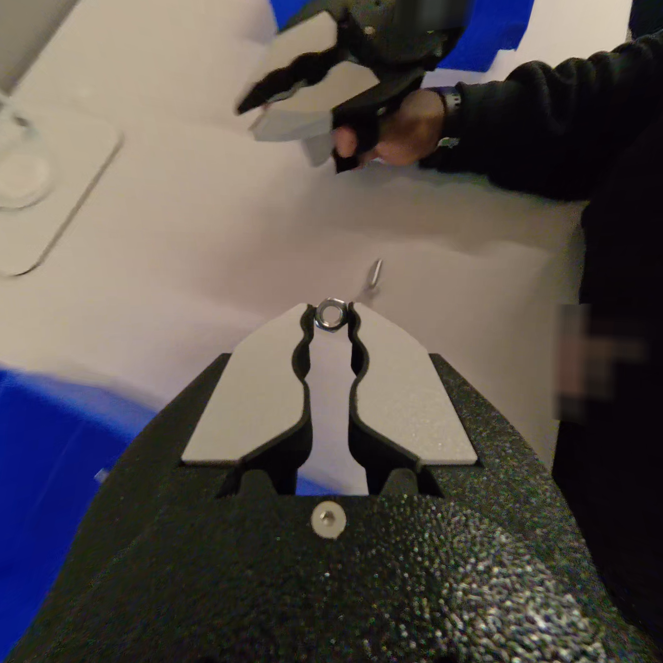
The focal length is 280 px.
Operator: Do you think pixel [54, 119] or pixel [403, 84] is closer to the camera?
Robot: Pixel [403, 84].
Operator: the camera and pixel [30, 346] more than 0.6 m apart?
Robot: No.
Operator: Give me the depth of pixel [554, 150]. Use m.
Robot: 0.26 m.
Operator: Say the depth of pixel [659, 559]. Use m.
Robot: 0.18 m.
Operator: Could you check if pixel [643, 275] is closer to the camera than 0.08 m?
Robot: No.
